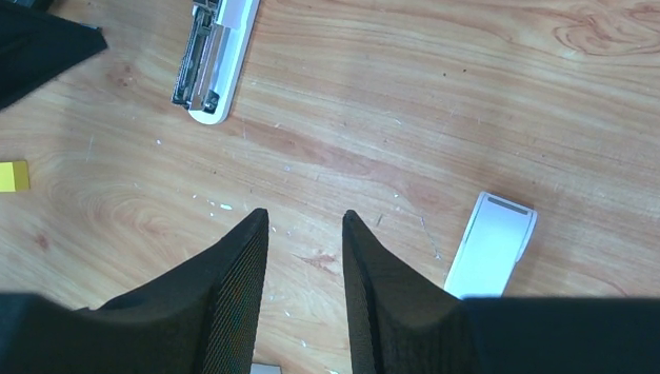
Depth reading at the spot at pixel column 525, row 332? 3.3 cm
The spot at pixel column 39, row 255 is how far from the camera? 38.8 cm
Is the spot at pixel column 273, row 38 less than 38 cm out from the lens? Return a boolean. true
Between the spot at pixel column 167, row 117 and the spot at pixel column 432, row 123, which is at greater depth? the spot at pixel column 167, row 117
